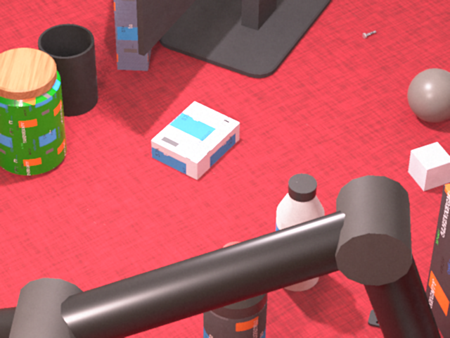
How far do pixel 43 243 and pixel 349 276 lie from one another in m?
0.557

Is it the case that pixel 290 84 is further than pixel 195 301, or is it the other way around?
pixel 290 84

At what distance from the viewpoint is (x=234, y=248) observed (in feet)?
3.532

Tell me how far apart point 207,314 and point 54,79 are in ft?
1.180

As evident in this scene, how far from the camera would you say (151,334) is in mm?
1448

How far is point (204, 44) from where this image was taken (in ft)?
5.886

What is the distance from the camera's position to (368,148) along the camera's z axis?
5.458ft

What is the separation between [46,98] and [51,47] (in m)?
0.164

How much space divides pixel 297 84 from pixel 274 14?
137 millimetres

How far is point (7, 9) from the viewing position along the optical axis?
1.861 m

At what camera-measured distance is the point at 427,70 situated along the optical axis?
5.497 feet

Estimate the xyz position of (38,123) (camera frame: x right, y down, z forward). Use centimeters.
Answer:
(-21.4, -5.2, 156.4)

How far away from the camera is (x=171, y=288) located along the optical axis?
106.9cm

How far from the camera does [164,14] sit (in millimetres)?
1596

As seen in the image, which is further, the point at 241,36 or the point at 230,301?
the point at 241,36

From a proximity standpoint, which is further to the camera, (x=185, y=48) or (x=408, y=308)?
(x=185, y=48)

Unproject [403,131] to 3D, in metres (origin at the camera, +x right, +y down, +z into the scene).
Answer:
(0.221, -0.047, 1.688)
